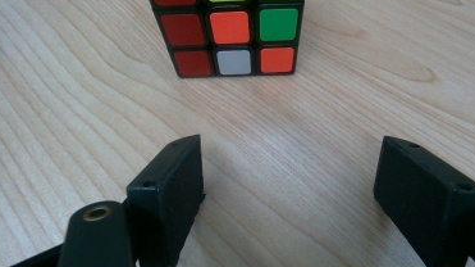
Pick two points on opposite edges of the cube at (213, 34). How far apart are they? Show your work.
True span ≈ 5.4 cm
Opposite edges: (163, 34), (300, 34)
Span in the image = 300 - 163 = 137 px
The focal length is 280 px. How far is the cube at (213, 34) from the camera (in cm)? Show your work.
Distance = focal length · true span / span in the image = 280 · 5.4 / 137 = 11.0 cm
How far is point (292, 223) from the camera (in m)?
0.10
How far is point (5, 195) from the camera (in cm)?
10.5
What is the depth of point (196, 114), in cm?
12.2
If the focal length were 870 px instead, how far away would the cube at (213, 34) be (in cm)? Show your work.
Distance = focal length · true span / span in the image = 870 · 5.4 / 137 = 34.3 cm
